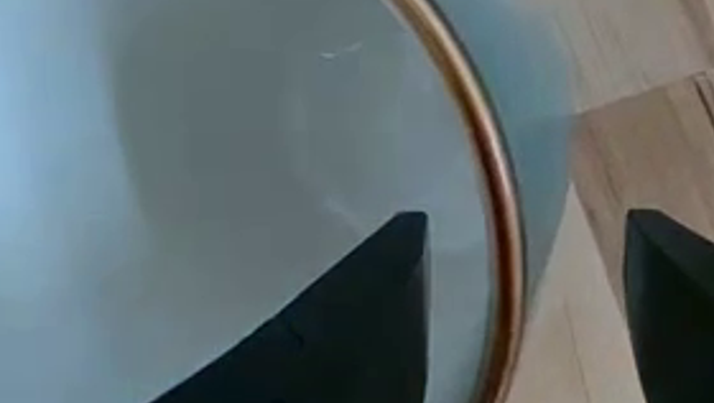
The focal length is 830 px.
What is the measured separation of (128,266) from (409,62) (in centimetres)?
8.3

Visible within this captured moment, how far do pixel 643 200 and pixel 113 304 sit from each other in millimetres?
122

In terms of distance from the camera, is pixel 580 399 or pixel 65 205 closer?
pixel 65 205

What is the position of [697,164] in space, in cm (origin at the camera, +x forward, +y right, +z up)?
(18.9, 8.1, 0.8)

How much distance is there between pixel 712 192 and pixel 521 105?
1.99 inches

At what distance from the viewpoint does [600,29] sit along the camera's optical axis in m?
0.191

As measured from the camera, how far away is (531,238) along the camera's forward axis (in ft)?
0.687

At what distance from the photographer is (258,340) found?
7.2cm

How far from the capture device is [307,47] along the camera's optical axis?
0.182 metres

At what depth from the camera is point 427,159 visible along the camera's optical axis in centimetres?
20.6

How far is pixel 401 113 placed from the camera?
0.203 m

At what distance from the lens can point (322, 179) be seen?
8.07 inches

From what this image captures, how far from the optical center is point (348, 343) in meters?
0.070

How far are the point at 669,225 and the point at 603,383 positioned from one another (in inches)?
5.03

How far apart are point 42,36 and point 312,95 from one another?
7.9 cm

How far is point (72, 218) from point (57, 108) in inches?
0.73

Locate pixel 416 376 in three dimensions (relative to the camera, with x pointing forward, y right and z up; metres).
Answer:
(0.089, 0.007, -0.018)

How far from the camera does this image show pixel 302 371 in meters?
0.066

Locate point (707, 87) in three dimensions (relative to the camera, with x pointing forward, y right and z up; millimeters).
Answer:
(184, 82, 26)
